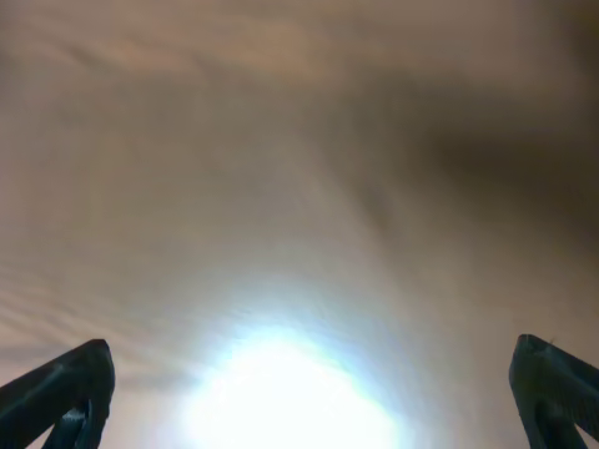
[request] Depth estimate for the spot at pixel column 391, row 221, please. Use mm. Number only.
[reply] 208
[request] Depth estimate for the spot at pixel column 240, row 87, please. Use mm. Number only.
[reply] 234
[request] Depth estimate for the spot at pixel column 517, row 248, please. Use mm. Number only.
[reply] 193
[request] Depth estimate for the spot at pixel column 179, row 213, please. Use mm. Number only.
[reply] 239
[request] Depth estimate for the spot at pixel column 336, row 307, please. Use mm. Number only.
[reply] 213
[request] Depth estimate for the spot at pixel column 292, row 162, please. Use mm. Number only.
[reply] 223
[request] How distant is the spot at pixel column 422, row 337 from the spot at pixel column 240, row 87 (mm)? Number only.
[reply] 169
